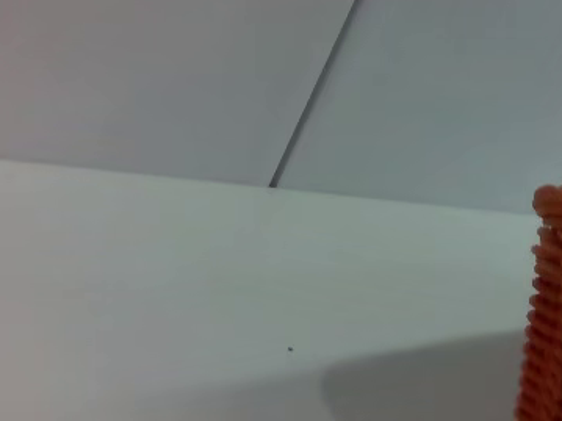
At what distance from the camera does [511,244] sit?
21.96 inches

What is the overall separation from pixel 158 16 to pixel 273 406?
17.0 cm

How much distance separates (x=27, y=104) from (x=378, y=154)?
0.650ft

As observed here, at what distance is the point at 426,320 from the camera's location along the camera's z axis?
405 millimetres

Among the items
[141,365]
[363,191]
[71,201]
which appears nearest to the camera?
[141,365]

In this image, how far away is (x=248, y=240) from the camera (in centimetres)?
40.5

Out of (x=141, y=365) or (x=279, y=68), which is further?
(x=279, y=68)

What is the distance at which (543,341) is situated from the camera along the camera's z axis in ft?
0.879

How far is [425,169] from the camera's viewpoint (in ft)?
1.753

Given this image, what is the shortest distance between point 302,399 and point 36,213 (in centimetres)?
12.1

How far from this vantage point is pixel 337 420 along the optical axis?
0.991 ft

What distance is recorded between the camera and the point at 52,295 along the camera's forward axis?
30.2cm

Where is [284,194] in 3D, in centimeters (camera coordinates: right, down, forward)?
(0.2, -0.8, 47.6)

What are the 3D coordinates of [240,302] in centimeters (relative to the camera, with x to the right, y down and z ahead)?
(-1.5, 3.4, 34.9)

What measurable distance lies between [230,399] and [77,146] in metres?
0.153

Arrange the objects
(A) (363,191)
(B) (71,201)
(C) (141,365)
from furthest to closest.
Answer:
(A) (363,191), (B) (71,201), (C) (141,365)

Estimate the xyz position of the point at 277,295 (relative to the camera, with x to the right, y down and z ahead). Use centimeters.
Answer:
(-0.1, 3.3, 36.8)

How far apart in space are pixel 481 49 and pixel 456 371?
200mm

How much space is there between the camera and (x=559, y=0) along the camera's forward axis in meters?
0.511

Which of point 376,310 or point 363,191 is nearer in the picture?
point 376,310

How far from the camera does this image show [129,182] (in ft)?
1.348

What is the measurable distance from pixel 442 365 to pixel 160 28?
0.175m

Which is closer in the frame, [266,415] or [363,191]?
[266,415]
